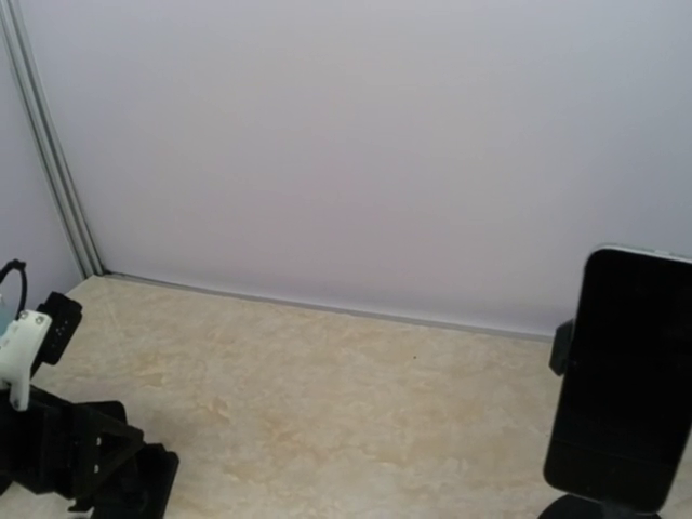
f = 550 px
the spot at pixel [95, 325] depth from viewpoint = 78 centimeters
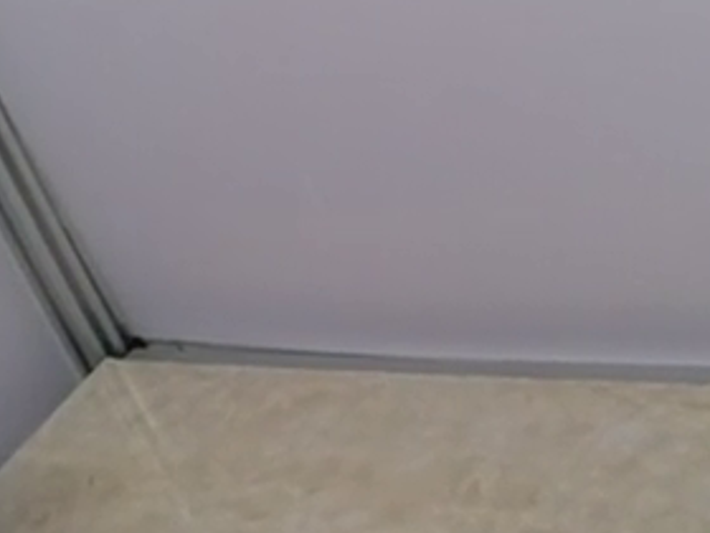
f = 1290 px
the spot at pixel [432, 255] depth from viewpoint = 76 centimeters
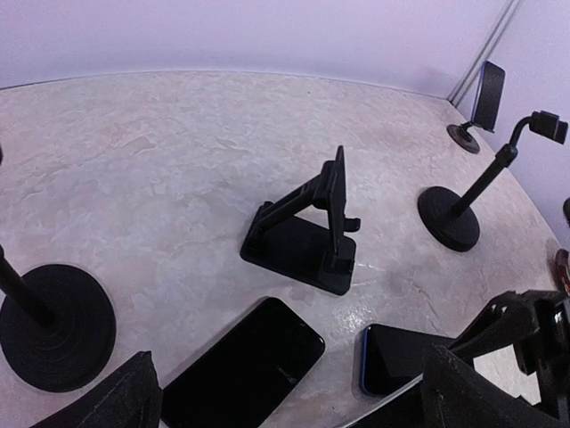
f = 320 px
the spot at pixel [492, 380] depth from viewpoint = 28 centimeters
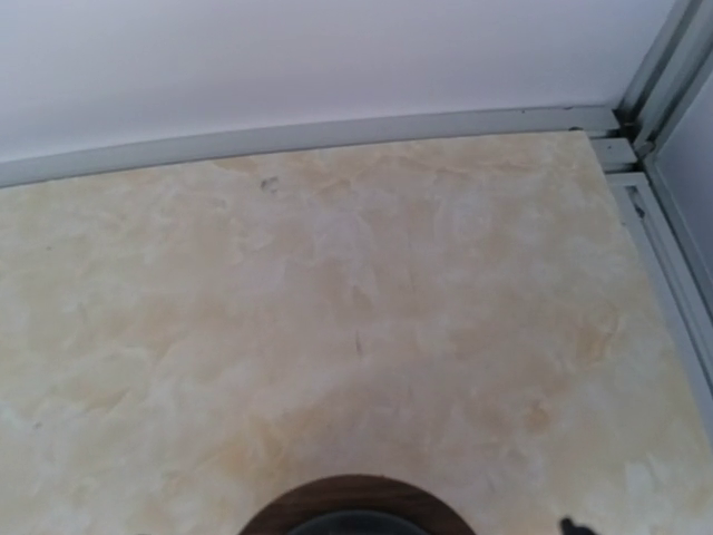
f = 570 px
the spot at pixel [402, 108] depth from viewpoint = 36 centimeters
